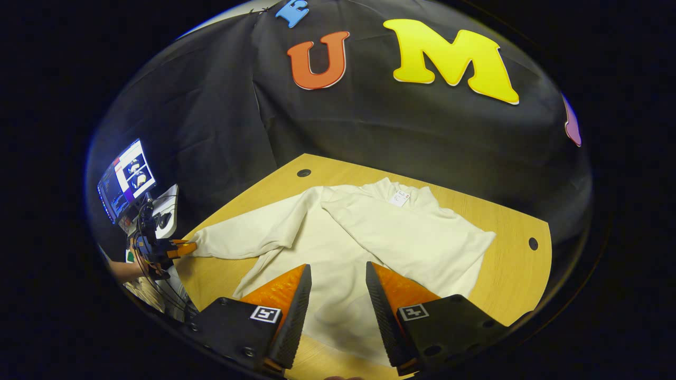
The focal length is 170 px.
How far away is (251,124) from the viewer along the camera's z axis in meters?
0.74

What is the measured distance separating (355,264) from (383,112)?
18.65 inches

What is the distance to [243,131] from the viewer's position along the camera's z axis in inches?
29.04

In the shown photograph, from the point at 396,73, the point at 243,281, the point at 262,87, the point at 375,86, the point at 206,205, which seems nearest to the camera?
the point at 243,281

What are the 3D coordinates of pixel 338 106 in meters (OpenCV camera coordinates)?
(-0.002, -0.349, 0.520)

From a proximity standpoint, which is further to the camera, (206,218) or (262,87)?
(206,218)

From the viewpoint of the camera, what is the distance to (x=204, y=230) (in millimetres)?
393

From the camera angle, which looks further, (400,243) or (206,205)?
(206,205)

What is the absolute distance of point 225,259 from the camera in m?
0.33

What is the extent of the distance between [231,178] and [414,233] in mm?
944

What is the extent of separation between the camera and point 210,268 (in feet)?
0.99

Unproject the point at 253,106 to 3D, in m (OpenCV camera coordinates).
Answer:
(-0.451, -0.527, 0.705)

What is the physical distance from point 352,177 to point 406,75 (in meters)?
0.42

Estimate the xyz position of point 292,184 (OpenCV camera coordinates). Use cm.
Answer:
(-16.6, -3.8, 58.9)

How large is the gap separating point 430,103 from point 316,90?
0.40m

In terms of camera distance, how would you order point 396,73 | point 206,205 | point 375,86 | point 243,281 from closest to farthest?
point 243,281
point 396,73
point 375,86
point 206,205

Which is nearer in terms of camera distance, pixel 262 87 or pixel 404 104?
pixel 404 104

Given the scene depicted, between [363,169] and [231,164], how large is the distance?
27.67 inches

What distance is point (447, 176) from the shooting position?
1.506 ft

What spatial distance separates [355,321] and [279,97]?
90.7 centimetres

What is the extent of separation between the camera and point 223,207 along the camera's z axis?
1.725 ft

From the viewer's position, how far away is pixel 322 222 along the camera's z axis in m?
0.40

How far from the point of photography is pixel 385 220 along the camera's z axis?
38.8cm
